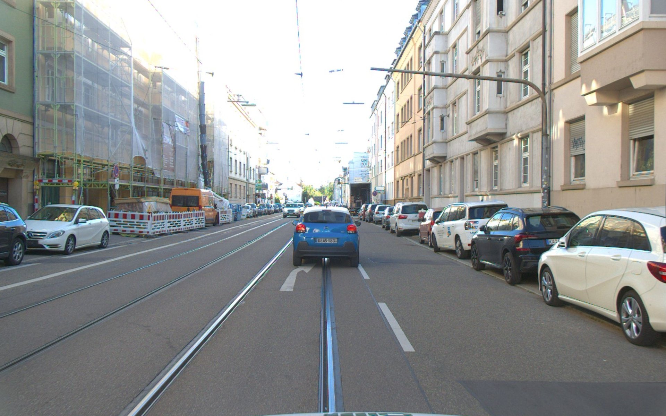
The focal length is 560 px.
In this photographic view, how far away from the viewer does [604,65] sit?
14.3 meters

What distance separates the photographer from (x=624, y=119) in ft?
48.2

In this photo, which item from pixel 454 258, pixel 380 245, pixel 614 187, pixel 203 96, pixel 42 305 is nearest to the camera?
pixel 42 305

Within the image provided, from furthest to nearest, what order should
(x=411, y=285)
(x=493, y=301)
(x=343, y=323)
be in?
1. (x=411, y=285)
2. (x=493, y=301)
3. (x=343, y=323)

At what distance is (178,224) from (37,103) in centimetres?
988

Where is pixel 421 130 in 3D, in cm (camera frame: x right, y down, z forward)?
(664, -562, 4470)

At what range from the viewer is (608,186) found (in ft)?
50.5

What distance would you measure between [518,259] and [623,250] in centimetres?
419

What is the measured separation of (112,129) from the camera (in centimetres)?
2734

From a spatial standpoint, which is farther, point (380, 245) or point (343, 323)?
point (380, 245)

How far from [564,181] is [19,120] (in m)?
20.6

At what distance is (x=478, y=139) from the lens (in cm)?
2637

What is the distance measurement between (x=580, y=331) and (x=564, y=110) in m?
12.6

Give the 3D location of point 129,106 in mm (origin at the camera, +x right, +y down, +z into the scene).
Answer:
(-11051, -4943, 29588)

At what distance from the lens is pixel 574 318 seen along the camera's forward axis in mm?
8248

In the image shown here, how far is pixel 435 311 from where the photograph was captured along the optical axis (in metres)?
8.44

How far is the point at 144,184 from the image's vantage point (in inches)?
1282

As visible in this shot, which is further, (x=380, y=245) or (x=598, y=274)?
(x=380, y=245)

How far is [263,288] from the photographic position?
10.4m

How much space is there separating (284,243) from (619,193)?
42.2 ft

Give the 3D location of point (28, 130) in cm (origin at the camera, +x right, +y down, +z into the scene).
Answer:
(-1270, -291, 2300)

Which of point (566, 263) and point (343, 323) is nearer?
point (343, 323)

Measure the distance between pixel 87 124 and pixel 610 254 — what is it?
22.8 m
